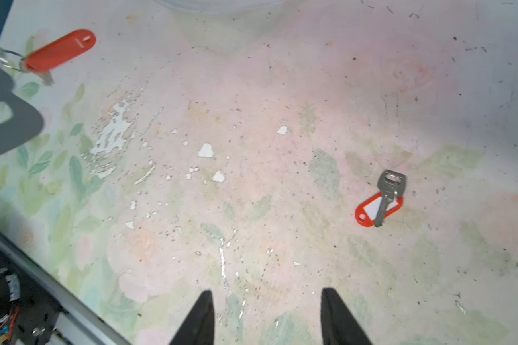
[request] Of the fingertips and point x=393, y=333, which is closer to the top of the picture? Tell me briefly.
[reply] The fingertips are nearer the top of the picture than point x=393, y=333.
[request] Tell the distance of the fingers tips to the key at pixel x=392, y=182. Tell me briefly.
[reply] 0.216 meters away.
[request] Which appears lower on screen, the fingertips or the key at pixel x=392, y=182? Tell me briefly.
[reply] The fingertips are lower in the photo.
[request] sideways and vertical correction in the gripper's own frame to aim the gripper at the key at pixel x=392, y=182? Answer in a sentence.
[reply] The gripper should go 0.129 meters right and 0.060 meters down.
